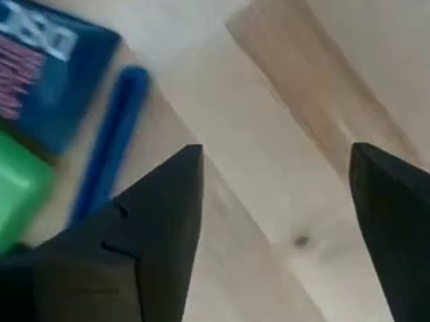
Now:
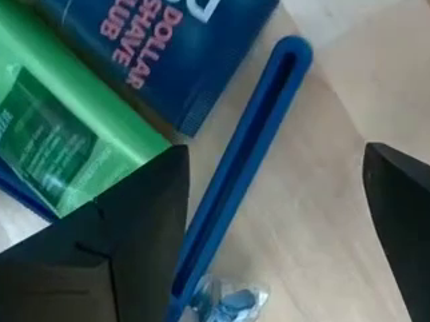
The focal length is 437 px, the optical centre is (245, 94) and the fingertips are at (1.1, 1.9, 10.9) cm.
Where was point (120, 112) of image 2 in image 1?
out of view
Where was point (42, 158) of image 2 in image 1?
out of view
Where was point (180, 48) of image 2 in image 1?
[45, 83]
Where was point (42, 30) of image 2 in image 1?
out of view
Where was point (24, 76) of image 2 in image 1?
out of view
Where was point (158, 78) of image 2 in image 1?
[28, 108]
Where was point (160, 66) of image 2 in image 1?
[29, 98]
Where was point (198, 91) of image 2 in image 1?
[64, 116]
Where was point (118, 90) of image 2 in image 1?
out of view
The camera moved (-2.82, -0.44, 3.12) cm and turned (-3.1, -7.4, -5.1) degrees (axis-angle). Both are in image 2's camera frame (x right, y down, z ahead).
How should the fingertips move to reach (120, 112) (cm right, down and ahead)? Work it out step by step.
Same point in image 1: out of view, so can't triangulate
Depth: about 11.2 cm
Right of the camera = (x - centre x) * depth / focal length = (120 - 245) * 11.2 / 437 = -3.2 cm
Down from the camera = (y - centre y) * depth / focal length = (112 - 94) * 11.2 / 437 = 0.5 cm
From the fingertips = (right, down, depth) - fingertips = (-3.2, 0.5, 11.2) - (1.1, 1.9, 10.9) = (-4.3, -1.4, 0.3) cm
Would closing now pinch that exact spot? maybe
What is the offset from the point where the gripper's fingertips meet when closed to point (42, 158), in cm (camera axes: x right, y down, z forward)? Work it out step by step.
Same point in image 1: out of view, so can't triangulate
Depth: about 11.5 cm
Right of the camera = (x - centre x) * depth / focal length = (42 - 245) * 11.5 / 437 = -5.3 cm
Down from the camera = (y - centre y) * depth / focal length = (158 - 94) * 11.5 / 437 = 1.7 cm
From the fingertips = (right, down, depth) - fingertips = (-5.3, 1.7, 11.5) - (1.1, 1.9, 10.9) = (-6.4, -0.2, 0.6) cm
Would closing now pinch that exact spot? no
